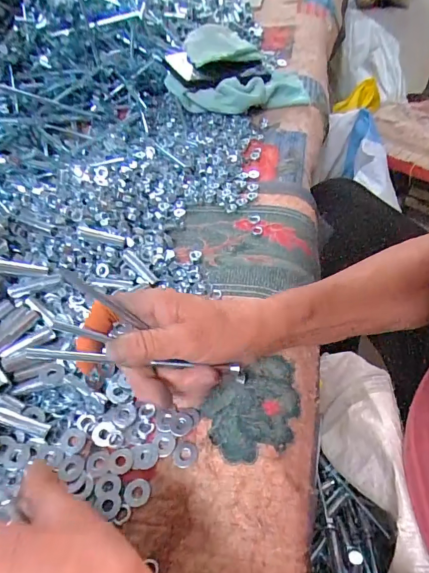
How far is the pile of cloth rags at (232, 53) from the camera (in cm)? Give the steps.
Edges: (164, 84), (308, 89)
True span ≈ 23.0 cm
Span in pixels = sqrt((308 - 164)^2 + (89 - 84)^2) = 144 px
Focal length ≈ 390 px
Depth = focal length * true span / span in pixels = 390 * 23.0 / 144 = 62.3 cm
